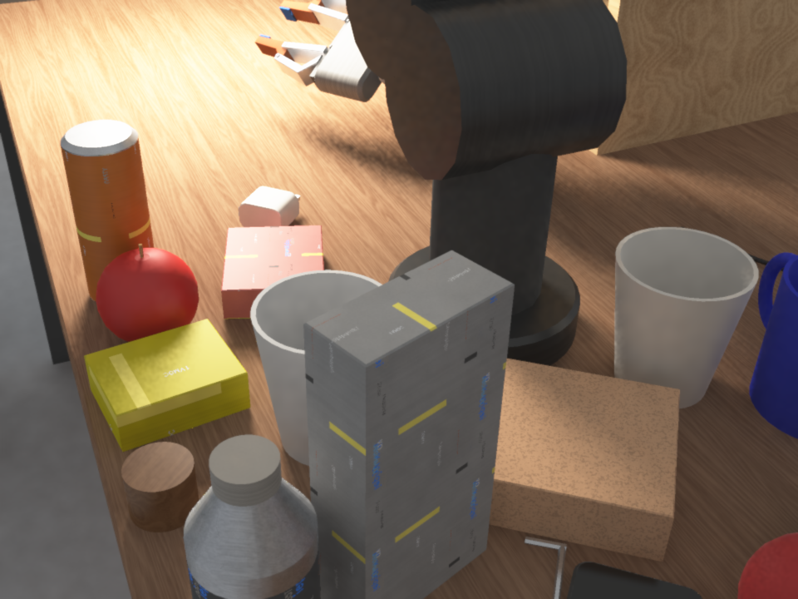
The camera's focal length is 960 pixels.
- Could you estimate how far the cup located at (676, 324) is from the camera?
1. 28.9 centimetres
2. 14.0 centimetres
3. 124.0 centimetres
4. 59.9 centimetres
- 4
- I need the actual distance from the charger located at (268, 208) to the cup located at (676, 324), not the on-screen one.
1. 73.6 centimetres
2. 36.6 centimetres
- 2
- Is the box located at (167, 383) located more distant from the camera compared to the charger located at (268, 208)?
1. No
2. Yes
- 1
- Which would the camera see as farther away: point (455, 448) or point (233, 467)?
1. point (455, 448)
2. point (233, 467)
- 1
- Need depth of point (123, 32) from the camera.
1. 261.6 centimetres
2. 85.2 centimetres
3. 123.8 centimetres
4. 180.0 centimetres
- 3
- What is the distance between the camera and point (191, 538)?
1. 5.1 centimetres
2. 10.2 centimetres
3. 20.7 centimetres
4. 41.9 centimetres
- 4
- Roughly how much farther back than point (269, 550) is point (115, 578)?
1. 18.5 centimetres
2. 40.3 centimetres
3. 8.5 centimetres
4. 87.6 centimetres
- 4
